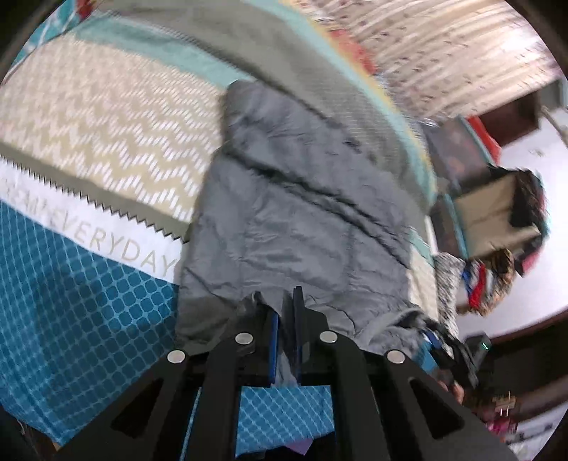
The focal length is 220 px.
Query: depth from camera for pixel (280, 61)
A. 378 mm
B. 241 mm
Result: A
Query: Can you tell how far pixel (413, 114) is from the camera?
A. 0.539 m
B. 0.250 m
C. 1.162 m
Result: C
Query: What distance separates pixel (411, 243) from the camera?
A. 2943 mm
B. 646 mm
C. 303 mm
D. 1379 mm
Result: B
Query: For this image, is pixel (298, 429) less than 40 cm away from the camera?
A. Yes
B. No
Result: A
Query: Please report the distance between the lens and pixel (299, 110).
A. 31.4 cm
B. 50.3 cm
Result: A
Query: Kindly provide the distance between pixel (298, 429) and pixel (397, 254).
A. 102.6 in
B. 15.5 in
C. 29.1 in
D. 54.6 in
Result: B
